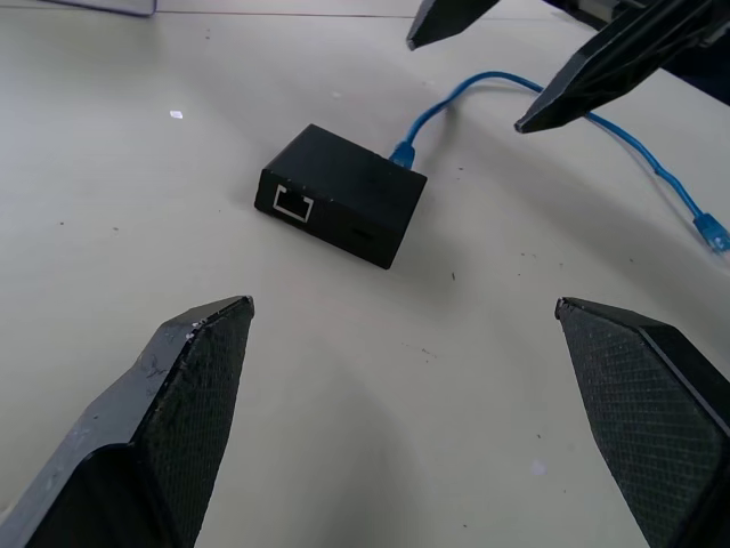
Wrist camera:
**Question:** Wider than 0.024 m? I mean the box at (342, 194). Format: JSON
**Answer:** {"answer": true}

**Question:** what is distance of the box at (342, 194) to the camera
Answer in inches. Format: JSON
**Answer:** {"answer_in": 6.5}

